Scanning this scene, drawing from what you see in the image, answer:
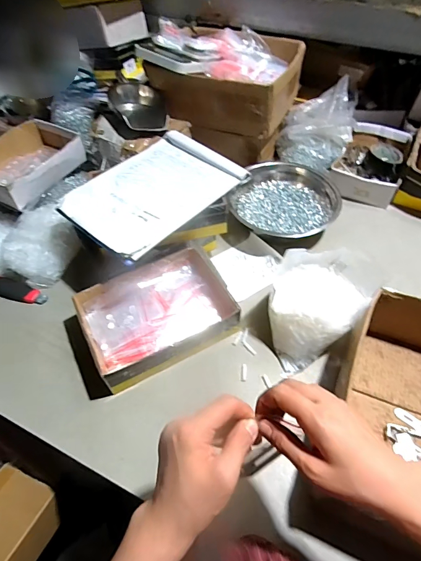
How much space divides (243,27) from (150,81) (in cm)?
28.0

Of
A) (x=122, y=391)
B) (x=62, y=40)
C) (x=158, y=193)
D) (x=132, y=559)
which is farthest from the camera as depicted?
(x=62, y=40)

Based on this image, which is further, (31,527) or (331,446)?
(31,527)

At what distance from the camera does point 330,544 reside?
0.459 m

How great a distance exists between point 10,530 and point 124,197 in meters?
0.584

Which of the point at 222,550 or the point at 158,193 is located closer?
the point at 222,550

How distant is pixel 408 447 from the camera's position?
1.686 ft

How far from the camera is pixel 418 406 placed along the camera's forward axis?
21.77 inches

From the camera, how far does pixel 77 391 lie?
58.6 cm

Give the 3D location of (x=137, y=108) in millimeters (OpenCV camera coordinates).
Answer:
(-174, -413, 834)

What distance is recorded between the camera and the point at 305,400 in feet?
1.042

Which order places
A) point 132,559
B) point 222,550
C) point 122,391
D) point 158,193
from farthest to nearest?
point 158,193 > point 122,391 > point 222,550 > point 132,559

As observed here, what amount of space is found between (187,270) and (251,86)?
1.352 ft

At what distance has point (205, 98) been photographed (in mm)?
812

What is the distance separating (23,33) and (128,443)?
1.136 metres

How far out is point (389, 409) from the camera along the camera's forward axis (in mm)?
553

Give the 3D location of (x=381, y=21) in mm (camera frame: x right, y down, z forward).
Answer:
(372, -563, 759)

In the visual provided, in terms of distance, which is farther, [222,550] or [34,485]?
[34,485]

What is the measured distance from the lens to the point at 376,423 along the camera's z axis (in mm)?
546

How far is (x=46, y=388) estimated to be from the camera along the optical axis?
589mm

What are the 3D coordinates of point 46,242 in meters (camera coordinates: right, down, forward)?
(-0.326, -0.076, 0.693)

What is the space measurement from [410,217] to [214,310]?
54.2cm

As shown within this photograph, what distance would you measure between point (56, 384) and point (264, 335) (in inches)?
14.64
